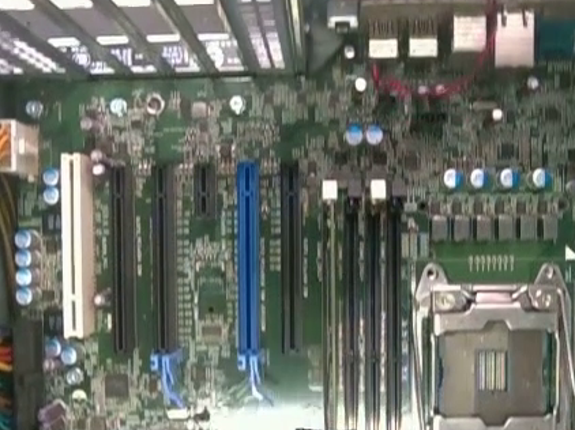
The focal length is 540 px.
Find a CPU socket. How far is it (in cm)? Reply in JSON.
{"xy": [498, 353], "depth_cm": 25.6}
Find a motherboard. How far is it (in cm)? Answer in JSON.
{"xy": [433, 271], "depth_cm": 25.9}
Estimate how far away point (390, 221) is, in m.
0.256
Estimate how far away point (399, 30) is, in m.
0.241
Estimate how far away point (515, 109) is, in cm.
25.6
